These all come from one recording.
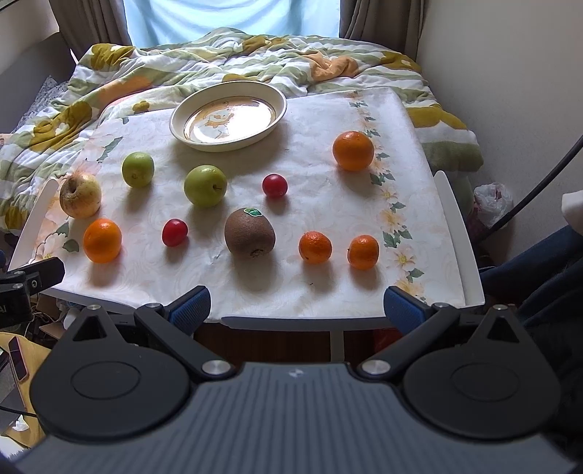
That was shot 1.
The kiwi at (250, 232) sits 27 centimetres from the camera.
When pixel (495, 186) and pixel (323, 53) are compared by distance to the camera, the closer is pixel (495, 186).
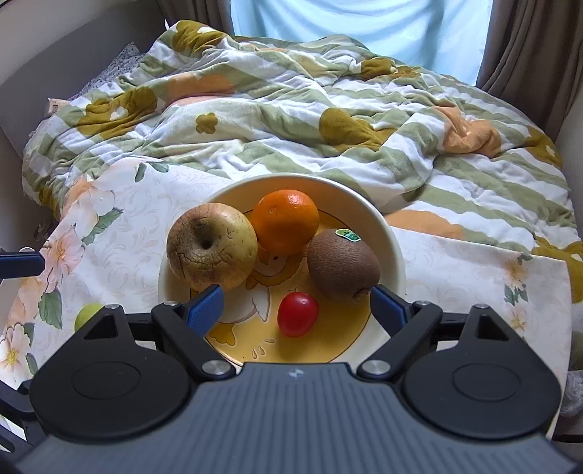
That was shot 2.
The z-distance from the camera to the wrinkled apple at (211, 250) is 18 centimetres.
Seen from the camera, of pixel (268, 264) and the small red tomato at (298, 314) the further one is pixel (268, 264).
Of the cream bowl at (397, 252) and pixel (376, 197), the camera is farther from pixel (376, 197).
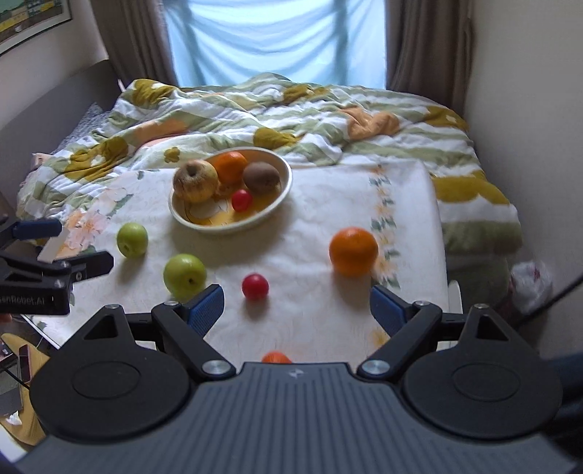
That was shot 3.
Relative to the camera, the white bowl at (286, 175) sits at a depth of 41 centimetres.
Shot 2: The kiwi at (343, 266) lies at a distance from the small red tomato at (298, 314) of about 5 centimetres.
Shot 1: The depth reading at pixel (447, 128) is 56 centimetres.
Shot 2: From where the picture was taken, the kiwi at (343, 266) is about 19 centimetres away.
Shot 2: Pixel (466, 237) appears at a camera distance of 39 centimetres.
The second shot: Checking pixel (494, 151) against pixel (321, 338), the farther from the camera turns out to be pixel (494, 151).
